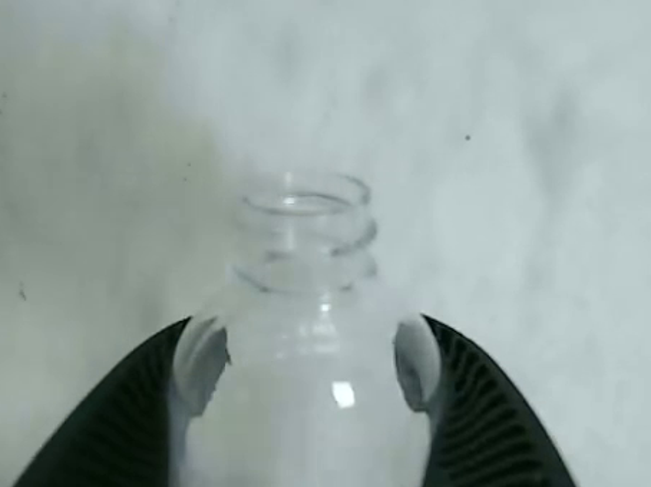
**Is it more than 31 centimeters from the camera to point (624, 486)? (Y/N)**
N

**camera to point (588, 227) distance pls
Reply in plain English.**
Point (588, 227) sits about 17.3 centimeters away.

**Camera distance of point (465, 111)? Reply in plain English.**
Depth: 16.5 centimeters.

**For the log: distance between point (588, 227) and point (465, 111)? Reply in plain English.**
The distance is about 4.6 centimeters.

**In this picture, how far from the camera is point (108, 238)? Reply in plain English.**
Point (108, 238) sits about 16.4 centimeters away.

